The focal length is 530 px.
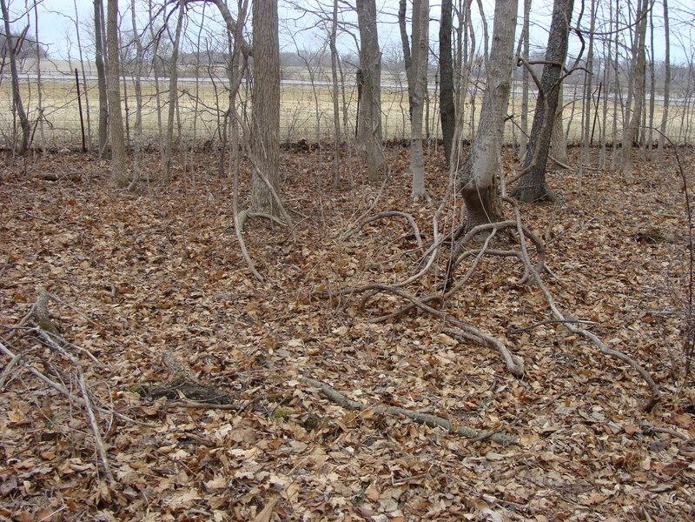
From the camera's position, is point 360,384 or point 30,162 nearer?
point 360,384

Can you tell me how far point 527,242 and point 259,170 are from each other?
3703mm

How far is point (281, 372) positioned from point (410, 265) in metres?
2.70

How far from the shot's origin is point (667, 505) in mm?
3008

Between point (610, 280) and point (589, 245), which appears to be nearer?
point (610, 280)

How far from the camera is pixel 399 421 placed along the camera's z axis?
3.72m

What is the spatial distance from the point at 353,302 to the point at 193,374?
1.95 m

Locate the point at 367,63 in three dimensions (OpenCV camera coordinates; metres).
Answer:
(0.42, -4.08, 11.02)

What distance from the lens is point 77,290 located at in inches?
226

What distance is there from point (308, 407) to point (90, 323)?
245 centimetres

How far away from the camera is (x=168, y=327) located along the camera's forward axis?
507 centimetres

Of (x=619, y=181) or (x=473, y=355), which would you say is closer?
(x=473, y=355)

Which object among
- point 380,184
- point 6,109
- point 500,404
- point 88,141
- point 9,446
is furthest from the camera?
point 6,109

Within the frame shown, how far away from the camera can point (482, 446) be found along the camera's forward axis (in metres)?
3.55

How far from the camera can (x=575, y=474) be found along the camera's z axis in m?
3.26

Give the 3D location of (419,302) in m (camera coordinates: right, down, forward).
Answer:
(0.69, 0.40, 5.17)

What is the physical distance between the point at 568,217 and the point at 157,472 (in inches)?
290

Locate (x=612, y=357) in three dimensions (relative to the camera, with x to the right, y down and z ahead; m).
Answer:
(2.20, 0.80, 4.43)

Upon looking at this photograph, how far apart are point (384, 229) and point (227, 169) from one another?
20.2 ft

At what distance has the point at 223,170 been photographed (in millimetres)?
12133

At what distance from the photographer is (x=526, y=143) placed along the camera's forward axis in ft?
45.4

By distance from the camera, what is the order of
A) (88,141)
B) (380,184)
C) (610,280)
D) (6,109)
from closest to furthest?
(610,280), (380,184), (88,141), (6,109)

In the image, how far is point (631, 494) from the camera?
10.1ft
